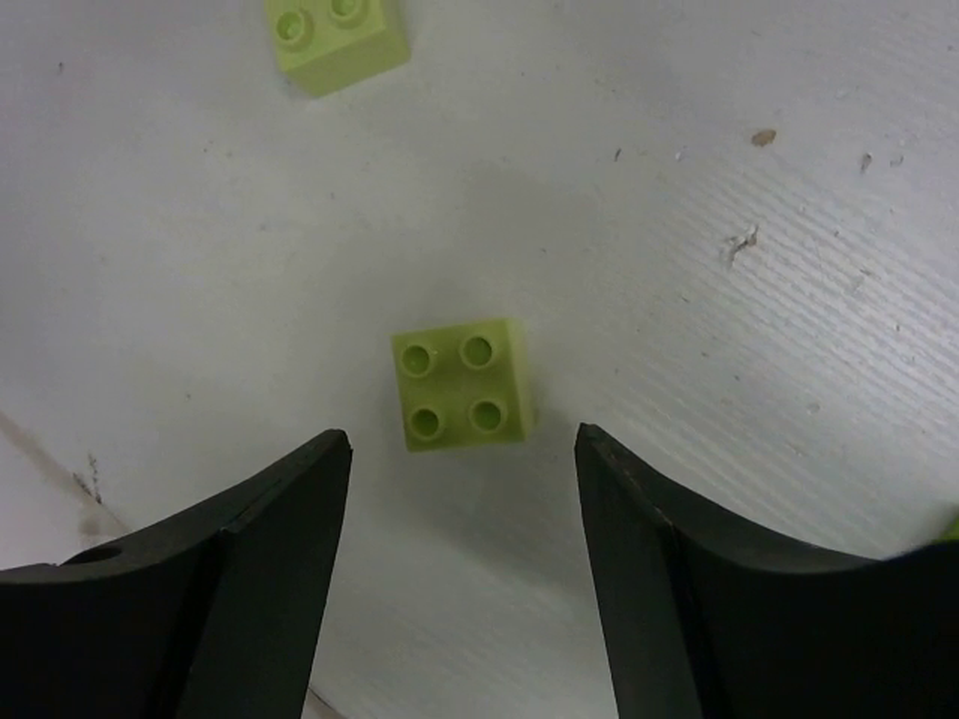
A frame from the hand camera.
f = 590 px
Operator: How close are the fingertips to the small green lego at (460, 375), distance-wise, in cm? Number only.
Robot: 1.6
